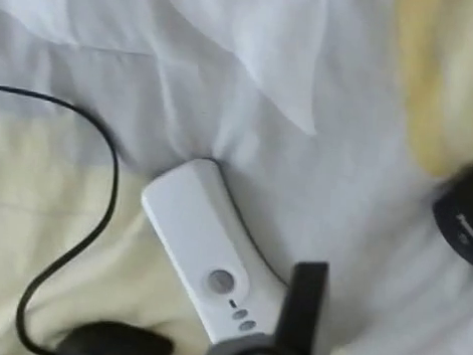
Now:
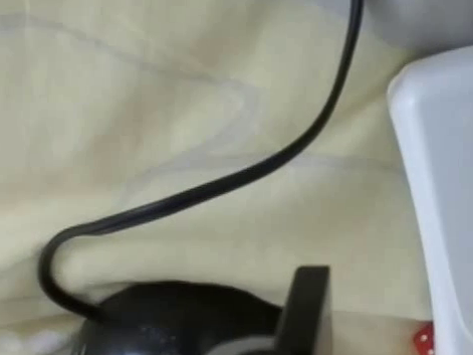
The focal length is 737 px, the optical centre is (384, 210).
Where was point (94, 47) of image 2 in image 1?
[20, 210]
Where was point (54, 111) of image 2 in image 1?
[10, 246]
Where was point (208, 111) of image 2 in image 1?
[75, 228]
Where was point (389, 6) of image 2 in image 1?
[129, 158]
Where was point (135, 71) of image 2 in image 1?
[39, 217]
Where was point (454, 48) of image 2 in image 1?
[166, 170]
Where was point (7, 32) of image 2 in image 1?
out of view
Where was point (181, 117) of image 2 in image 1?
[64, 234]
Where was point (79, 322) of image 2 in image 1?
out of view
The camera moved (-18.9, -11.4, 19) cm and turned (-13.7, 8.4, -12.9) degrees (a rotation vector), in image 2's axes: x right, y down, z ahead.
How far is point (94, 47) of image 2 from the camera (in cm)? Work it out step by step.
Match in image 1: (20, 210)
Lens distortion: small
With the camera's turn undone = (20, 210) rotated by (13.7, -8.4, 12.9) degrees = (-114, -85)
Parallax in x = -114 - 94 = -208 px
Pixels from centre = -114 - 384 = -498 px
Depth = (focal length * move right - pixels from centre * move ahead) / parallax = (737 * (-18.9) - (-498) * 19) / (-208) = (-13929.3 - (-9462)) / (-208) = -4467.3 / (-208) = 21.5 cm
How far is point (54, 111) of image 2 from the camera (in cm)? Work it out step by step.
Match in image 1: (10, 246)
Lens distortion: small
With the camera's turn undone = (10, 246) rotated by (13.7, -8.4, 12.9) degrees = (-130, -46)
Parallax in x = -130 - 54 = -184 px
Pixels from centre = -130 - 384 = -514 px
Depth = (focal length * move right - pixels from centre * move ahead) / parallax = (737 * (-18.9) - (-514) * 19) / (-184) = (-13929.3 - (-9766)) / (-184) = -4163.3 / (-184) = 22.6 cm
